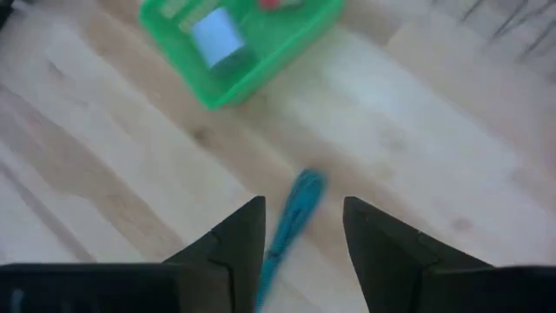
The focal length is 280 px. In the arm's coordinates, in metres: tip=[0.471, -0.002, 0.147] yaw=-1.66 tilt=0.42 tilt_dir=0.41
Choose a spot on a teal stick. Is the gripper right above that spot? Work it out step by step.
Teal stick: at (287, 223)
Spot straight below the gripper: (325, 180)
Gap right in the picture ≈ -0.035 m
Gap up in the picture ≈ -0.040 m
Picture right, in the arm's axes = (cos(yaw), sin(yaw)) = (cos(-1.66), sin(-1.66)) = (-0.089, -0.996)
Picture up, in the arm's axes = (-sin(yaw), cos(yaw)) = (0.996, -0.089)
Move = gap right · picture right + gap up · picture up = -0.035 · (-0.089, -0.996) + (-0.040) · (0.996, -0.089) = (-0.037, 0.038) m
Goal = tip + move = (0.471, -0.002) + (-0.037, 0.038) = (0.434, 0.036) m
Distance to move = √((-0.037)² + 0.038²) = 0.053 m
Lined up (within 0.02 m)? 0.053 ≥ 0.02, so no
